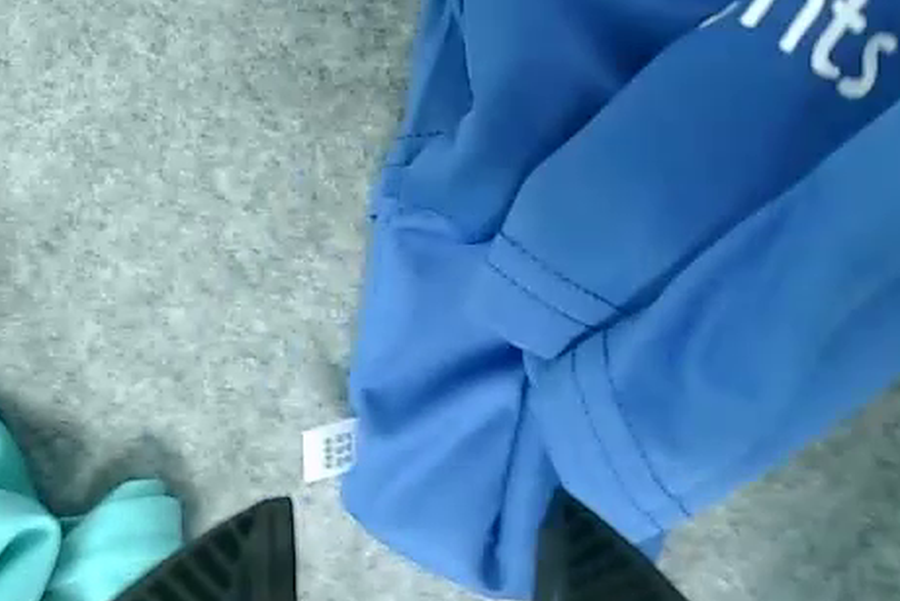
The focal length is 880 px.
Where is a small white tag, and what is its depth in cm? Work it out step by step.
Position in the image: (325, 445)
Edges: (329, 424), (331, 477)
Apparent span = √((331 − 329)² + (477 − 424)²) = 53 px
Real span ≈ 1.5 cm
Distance = focal length × real span / apparent span = 880 × 1.5 / 53 = 24.9 cm
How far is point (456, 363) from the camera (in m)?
0.215
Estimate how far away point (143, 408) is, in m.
0.257
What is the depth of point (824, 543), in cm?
22.5
